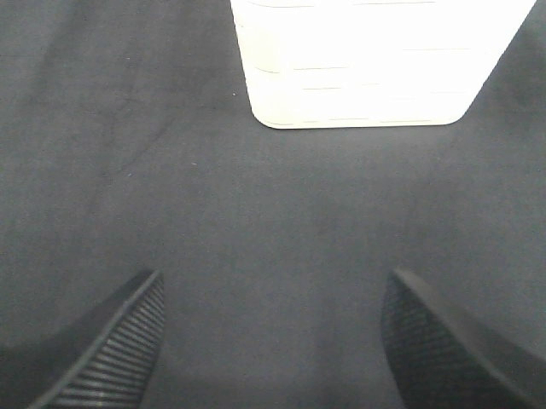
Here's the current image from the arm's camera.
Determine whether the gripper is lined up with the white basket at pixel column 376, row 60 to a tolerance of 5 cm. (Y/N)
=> N
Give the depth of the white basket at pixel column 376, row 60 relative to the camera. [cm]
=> 34.4 cm
